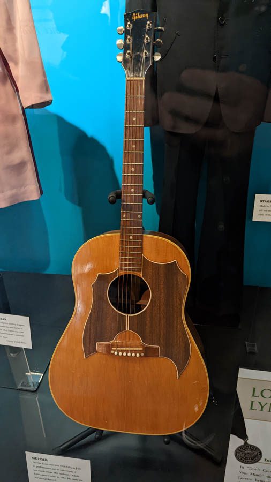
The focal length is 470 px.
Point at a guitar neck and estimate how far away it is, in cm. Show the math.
Position in the image: (132, 178)
Endpoints: (130, 271), (135, 77)
Size in the image = √((135 - 130)² + (271 - 77)²) = 194 px
True size ≈ 47.2 cm
Distance = focal length × true size / size in the image = 470 × 47.2 / 194 = 114.4 cm
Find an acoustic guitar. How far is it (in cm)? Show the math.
Position in the image: (129, 299)
Endpoints: (129, 431), (139, 10)
Size in the image = √((139 - 129)² + (431 - 10)²) = 421 px
True size ≈ 104.7 cm
Distance = focal length × true size / size in the image = 470 × 104.7 / 421 = 116.9 cm
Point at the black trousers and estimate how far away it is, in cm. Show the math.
Position in the image: (216, 210)
Endpoints: (214, 102), (216, 316)
Size in the image = √((216 - 214)² + (316 - 102)²) = 214 px
True size ≈ 65.5 cm
Distance = focal length × true size / size in the image = 470 × 65.5 / 214 = 143.9 cm
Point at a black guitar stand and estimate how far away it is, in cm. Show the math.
Position in the image: (185, 433)
Endpoints: (119, 189), (166, 444)
Size in the image = √((166 - 119)² + (444 - 189)²) = 259 px
True size ≈ 73.3 cm
Distance = focal length × true size / size in the image = 470 × 73.3 / 259 = 133.0 cm
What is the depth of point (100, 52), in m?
1.387
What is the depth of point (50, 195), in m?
1.644
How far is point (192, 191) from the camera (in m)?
1.440
